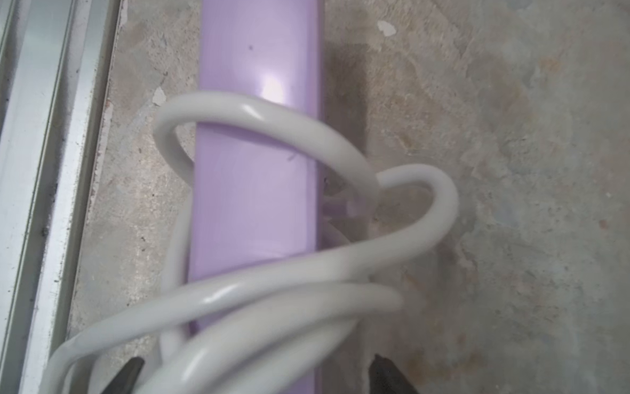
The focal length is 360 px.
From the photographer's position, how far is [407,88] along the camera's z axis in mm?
171

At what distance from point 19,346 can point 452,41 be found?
22.5cm

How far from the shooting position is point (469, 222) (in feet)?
0.534

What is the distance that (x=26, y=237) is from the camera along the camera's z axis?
13.5 cm

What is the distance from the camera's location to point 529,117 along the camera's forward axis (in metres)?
0.176

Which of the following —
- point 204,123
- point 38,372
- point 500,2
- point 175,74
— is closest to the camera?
point 204,123

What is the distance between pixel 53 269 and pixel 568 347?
0.205 meters

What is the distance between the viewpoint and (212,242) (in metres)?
0.084

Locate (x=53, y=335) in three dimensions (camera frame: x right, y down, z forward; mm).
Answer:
(-104, 51, 131)

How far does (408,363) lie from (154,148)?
131 millimetres

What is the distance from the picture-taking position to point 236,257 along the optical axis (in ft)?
0.275

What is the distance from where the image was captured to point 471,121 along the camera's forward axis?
172mm

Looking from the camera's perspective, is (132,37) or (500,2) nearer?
(132,37)

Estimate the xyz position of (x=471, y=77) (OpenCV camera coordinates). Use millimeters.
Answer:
(70, -52, 177)

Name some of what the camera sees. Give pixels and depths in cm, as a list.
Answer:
- metal rail (38, 108): 14.5 cm

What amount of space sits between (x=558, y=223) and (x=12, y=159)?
23.6 centimetres

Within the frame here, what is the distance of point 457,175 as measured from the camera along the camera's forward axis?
166mm

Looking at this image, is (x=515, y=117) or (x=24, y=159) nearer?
(x=24, y=159)
